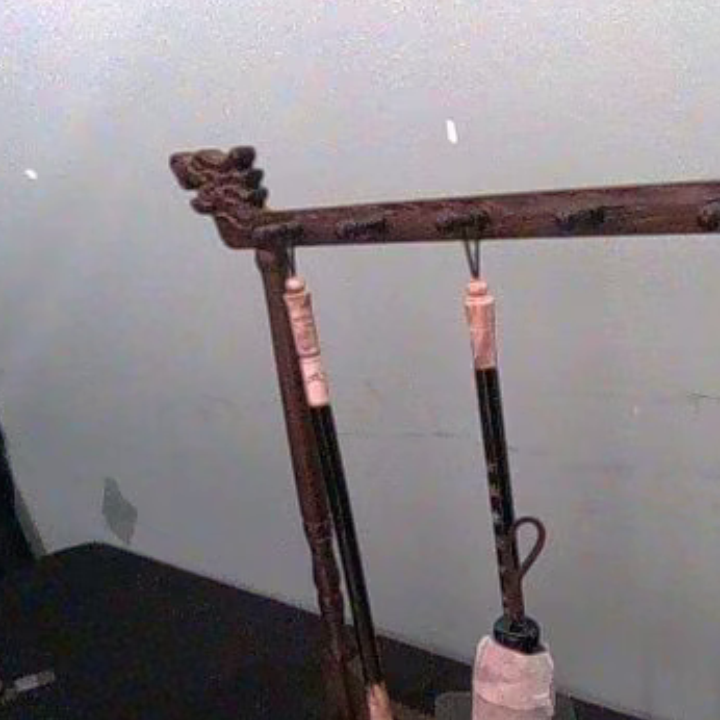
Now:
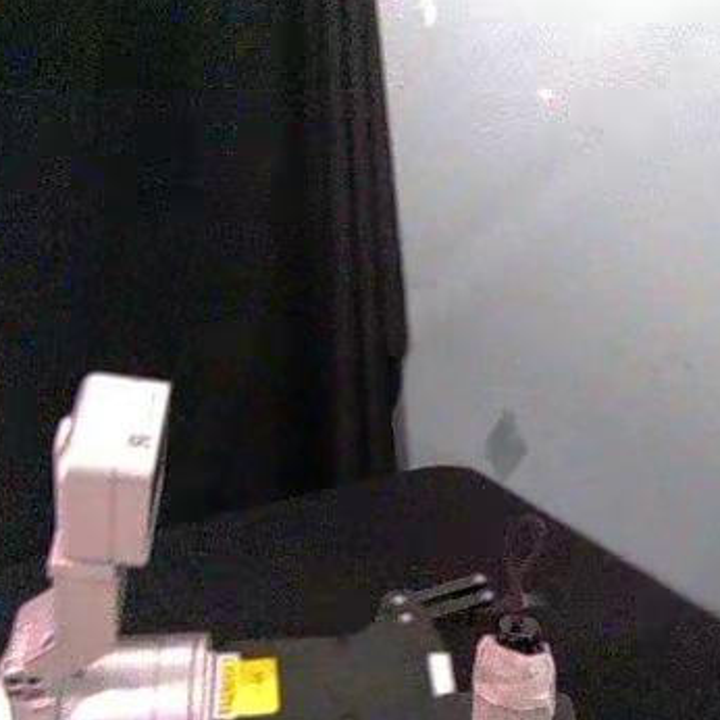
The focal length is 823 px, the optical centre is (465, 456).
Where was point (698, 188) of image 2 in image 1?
[179, 242]
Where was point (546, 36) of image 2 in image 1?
[12, 117]
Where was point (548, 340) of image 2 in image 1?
[115, 403]
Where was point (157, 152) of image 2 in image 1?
out of view
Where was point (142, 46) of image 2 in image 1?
out of view
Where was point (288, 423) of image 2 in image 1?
out of view
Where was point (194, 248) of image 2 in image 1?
out of view
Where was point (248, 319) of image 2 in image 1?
out of view
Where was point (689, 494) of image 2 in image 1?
[269, 514]
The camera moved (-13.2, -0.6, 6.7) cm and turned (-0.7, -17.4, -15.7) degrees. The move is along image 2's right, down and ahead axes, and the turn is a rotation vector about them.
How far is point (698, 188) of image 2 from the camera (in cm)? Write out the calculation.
In image 1: (179, 242)
Lens distortion: small
Corrected for the turn = (179, 242) rotated by (0.7, 17.4, 15.7) degrees = (502, 208)
Disparity in x = 502 - 698 = -196 px
Pixels from centre = 502 - 465 = 37 px
Depth = (focal length * move right - pixels from centre * move ahead) / disparity = (823 * (-13.2) - 37 * 6.7) / (-196) = (-10863.6 - 247.9) / (-196) = -11111.5 / (-196) = 56.7 cm
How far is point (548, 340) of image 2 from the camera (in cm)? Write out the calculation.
In image 1: (115, 403)
Lens distortion: small
Corrected for the turn = (115, 403) rotated by (0.7, 17.4, 15.7) degrees = (407, 344)
Disparity in x = 407 - 548 = -141 px
Pixels from centre = 407 - 465 = -58 px
Depth = (focal length * move right - pixels from centre * move ahead) / disparity = (823 * (-13.2) - (-58) * 6.7) / (-141) = (-10863.6 - (-388.6)) / (-141) = -10475 / (-141) = 74.3 cm
